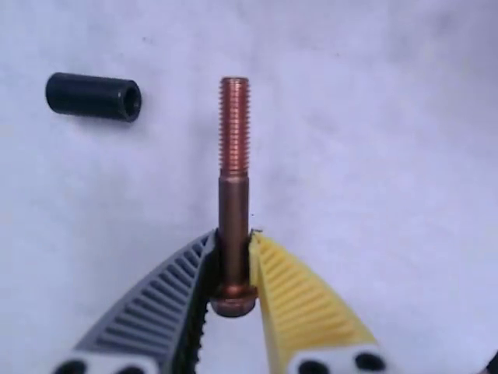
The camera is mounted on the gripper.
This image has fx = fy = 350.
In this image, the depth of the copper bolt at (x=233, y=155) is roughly 11 cm.
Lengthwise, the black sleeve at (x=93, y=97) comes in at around 4 cm.
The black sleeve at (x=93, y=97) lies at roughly 15 cm from the camera.
